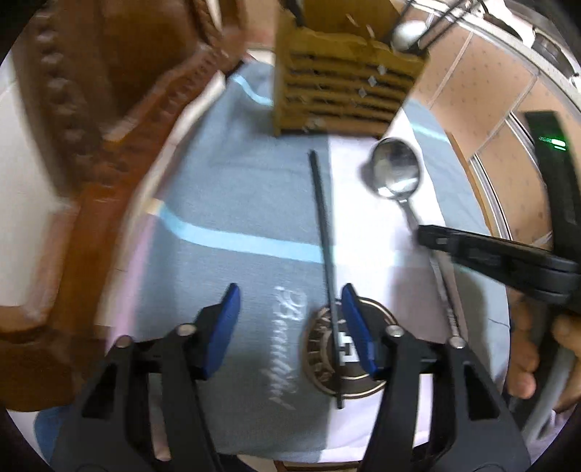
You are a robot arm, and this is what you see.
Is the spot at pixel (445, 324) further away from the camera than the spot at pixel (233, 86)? No.
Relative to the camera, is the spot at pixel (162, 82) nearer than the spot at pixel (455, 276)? Yes.
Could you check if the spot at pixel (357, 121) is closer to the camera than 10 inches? Yes.
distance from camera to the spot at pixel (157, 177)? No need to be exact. 6 inches.
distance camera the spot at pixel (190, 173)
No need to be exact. 7 inches.
